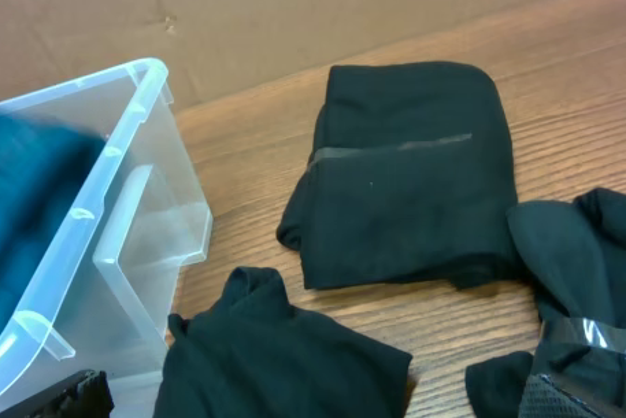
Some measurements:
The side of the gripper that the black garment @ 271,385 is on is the left.
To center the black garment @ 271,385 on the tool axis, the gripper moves 0.8 in left and 3.3 in down.
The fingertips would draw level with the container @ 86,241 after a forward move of 3.9 in.
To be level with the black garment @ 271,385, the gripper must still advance 3.5 in.
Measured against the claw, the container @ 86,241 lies left.
